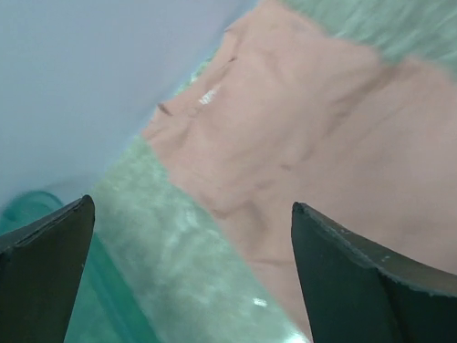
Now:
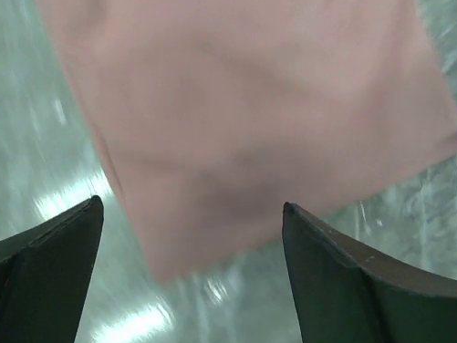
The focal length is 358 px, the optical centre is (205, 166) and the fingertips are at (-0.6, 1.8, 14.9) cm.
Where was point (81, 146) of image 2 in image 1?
[281, 321]
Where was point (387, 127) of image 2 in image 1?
out of view
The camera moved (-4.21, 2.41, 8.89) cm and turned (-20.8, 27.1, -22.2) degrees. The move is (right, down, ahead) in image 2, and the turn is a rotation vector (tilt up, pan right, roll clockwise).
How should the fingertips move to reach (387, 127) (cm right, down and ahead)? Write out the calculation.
Same point in image 1: out of view, so can't triangulate
Depth by eye ≈ 27.6 cm
Right of the camera = (x - centre x) · depth / focal length = (387 - 205) · 27.6 / 358 = 14.0 cm
Down from the camera = (y - centre y) · depth / focal length = (127 - 166) · 27.6 / 358 = -3.0 cm
From the fingertips = (right, down, depth) - fingertips = (14.0, -3.0, 27.6) - (-0.6, 1.8, 14.9) = (14.6, -4.8, 12.7) cm
Between the fingers? no
